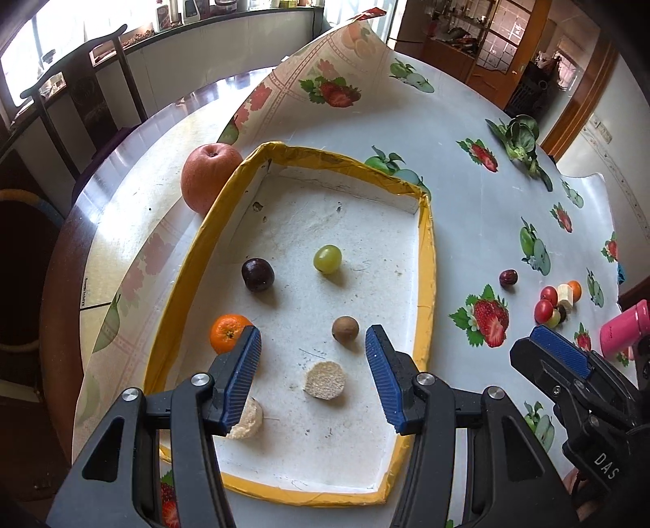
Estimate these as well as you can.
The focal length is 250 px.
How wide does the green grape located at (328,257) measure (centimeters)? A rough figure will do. 2 cm or so.
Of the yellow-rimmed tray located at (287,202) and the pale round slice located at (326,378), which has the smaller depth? The pale round slice, I think.
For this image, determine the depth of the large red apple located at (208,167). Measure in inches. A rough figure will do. 8 in or so.
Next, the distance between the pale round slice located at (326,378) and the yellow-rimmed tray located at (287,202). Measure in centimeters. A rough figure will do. About 18 cm, straight-line.
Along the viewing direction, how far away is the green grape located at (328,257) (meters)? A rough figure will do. It's 0.21 m away.
